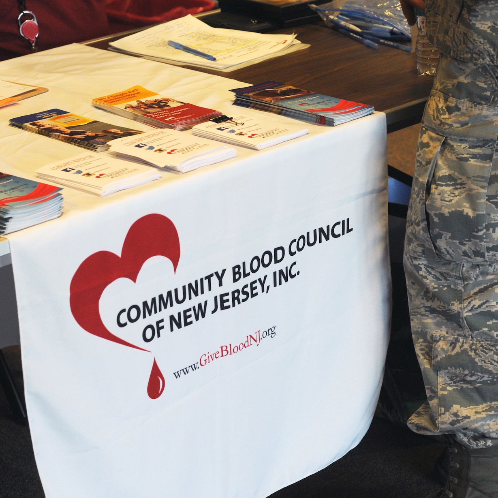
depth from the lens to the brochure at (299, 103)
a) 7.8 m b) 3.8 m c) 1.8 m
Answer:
c
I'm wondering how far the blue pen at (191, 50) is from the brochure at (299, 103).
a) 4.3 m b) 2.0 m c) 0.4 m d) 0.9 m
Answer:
c
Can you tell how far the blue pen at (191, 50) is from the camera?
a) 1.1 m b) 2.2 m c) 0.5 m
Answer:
b
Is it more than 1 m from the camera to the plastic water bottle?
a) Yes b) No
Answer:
a
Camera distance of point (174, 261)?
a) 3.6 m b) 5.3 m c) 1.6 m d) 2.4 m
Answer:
c
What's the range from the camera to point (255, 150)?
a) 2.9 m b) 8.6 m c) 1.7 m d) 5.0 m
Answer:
c
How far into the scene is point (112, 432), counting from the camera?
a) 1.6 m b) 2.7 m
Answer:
a
